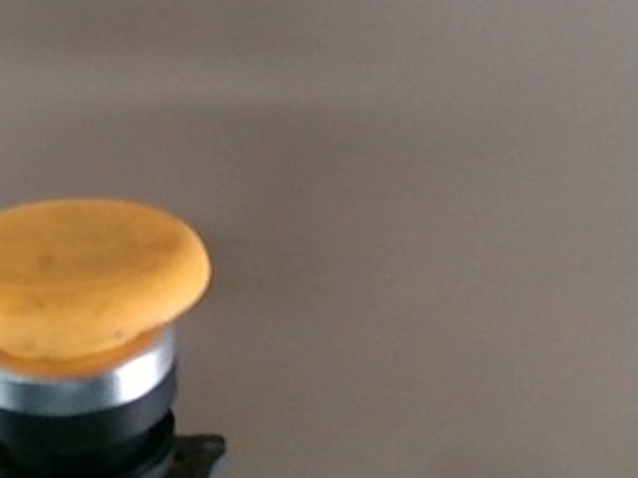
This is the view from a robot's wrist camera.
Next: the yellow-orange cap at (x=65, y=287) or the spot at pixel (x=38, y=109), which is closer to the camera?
Closer: the yellow-orange cap at (x=65, y=287)
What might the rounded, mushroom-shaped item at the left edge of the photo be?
Possibly a soft gripper tip or push-button cap
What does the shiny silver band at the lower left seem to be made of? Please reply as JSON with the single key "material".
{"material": "metal"}
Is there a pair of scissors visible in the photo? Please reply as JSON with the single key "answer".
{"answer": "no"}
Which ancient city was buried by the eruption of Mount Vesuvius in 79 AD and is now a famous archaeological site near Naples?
Pompeii
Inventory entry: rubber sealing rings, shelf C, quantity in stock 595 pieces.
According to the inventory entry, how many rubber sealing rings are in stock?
There are 595 pieces of rubber sealing rings in stock.
